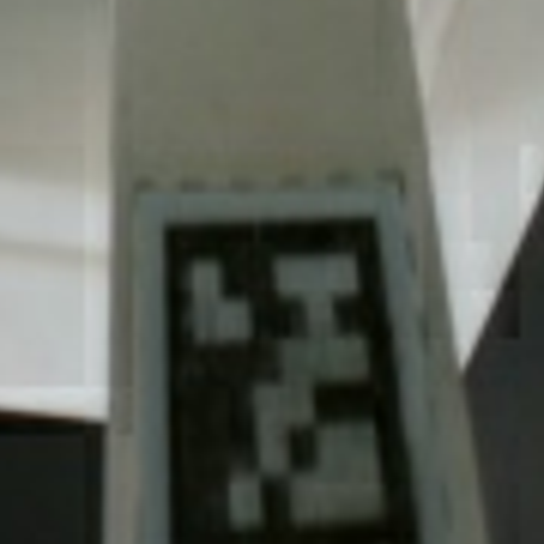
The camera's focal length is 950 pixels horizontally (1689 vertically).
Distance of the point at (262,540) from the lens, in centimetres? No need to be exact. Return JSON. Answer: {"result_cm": 8}
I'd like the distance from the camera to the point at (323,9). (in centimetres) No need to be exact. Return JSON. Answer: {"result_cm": 10}
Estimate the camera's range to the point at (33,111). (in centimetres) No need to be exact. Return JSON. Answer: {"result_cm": 13}
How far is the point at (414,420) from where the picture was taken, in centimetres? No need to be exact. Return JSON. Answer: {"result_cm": 8}
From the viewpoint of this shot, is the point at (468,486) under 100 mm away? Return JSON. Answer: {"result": true}
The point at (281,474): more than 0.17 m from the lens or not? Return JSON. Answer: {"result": false}
